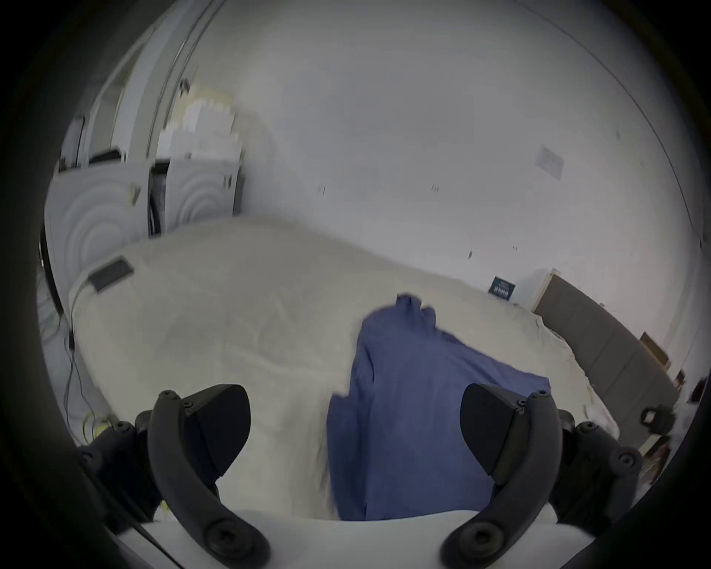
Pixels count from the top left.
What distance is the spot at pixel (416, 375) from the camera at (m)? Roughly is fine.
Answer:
0.42
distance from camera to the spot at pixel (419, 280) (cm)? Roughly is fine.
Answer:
96
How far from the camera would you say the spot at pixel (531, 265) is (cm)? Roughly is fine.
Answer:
105
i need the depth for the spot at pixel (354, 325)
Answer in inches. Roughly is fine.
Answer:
21
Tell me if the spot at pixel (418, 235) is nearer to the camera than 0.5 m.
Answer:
Nope.
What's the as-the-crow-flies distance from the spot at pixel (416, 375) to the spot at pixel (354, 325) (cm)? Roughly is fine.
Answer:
20
